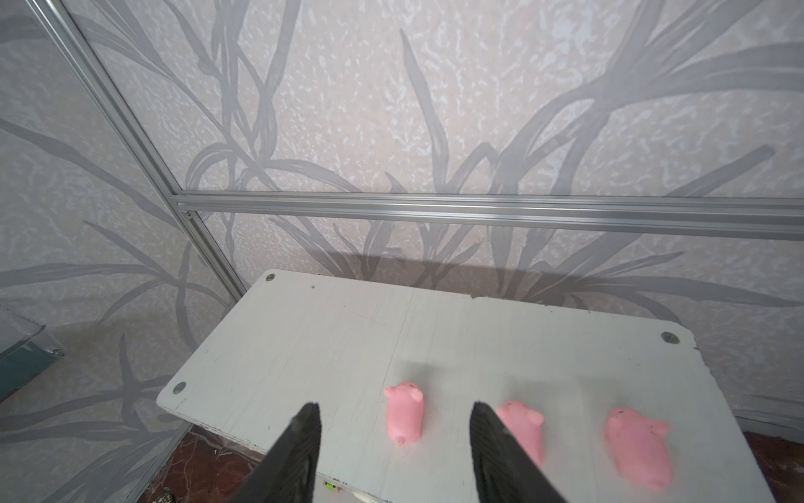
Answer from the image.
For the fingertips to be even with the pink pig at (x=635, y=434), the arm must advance 5.5 centimetres.
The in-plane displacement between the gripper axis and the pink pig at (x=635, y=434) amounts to 16.5 centimetres right and 9.9 centimetres down.
